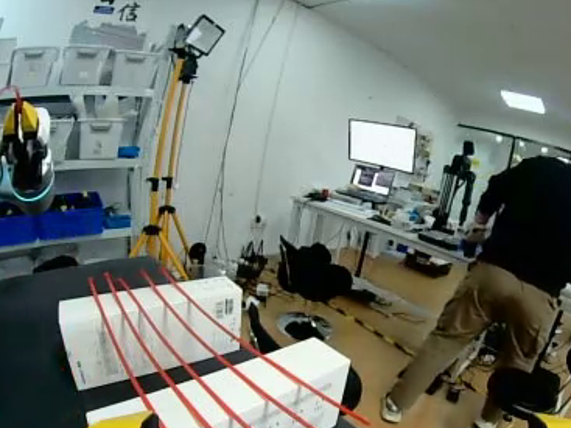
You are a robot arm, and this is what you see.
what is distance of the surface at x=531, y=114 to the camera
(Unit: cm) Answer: From where the picture was taken, the surface at x=531, y=114 is about 378.5 centimeters away.
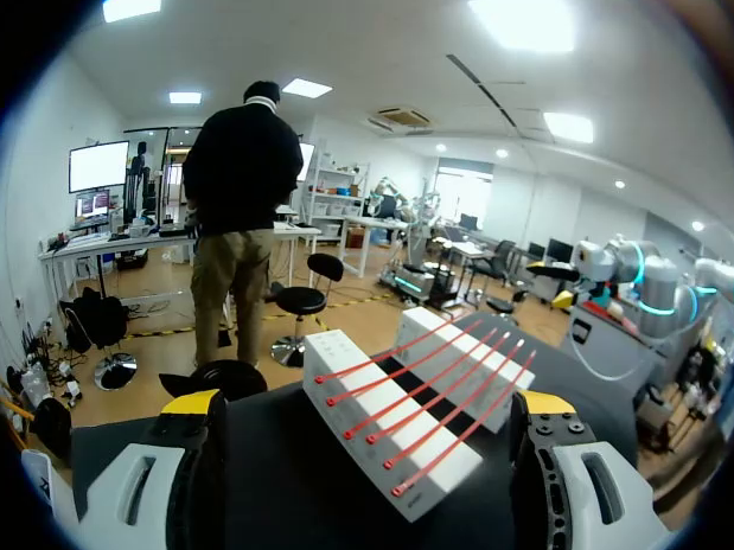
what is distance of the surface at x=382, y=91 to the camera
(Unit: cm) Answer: From where the picture was taken, the surface at x=382, y=91 is about 275.5 centimeters away.
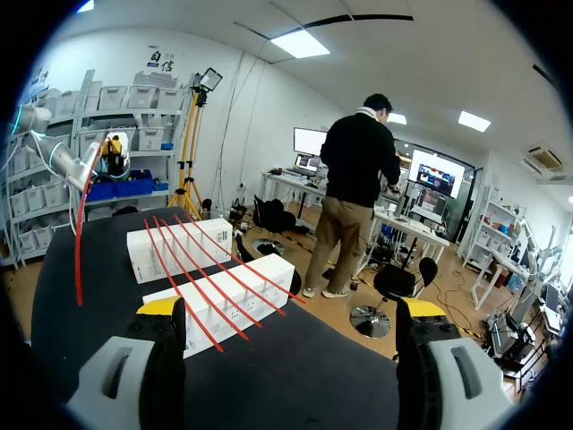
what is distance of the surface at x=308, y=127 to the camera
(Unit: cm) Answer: From where the picture was taken, the surface at x=308, y=127 is about 377.6 centimeters away.
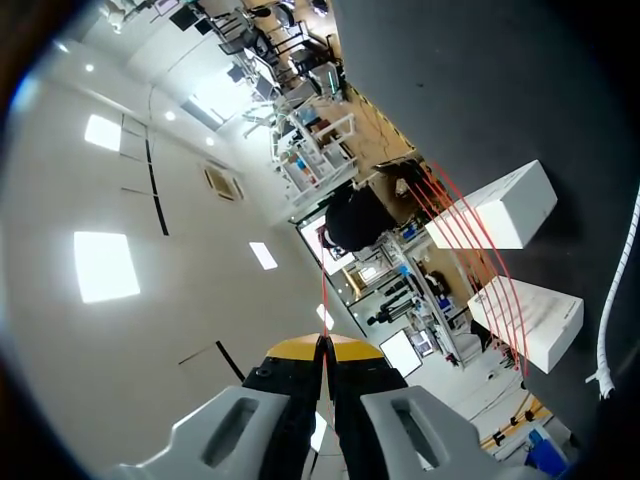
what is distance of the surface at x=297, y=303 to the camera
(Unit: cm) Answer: From where the picture was taken, the surface at x=297, y=303 is about 391.9 centimeters away.
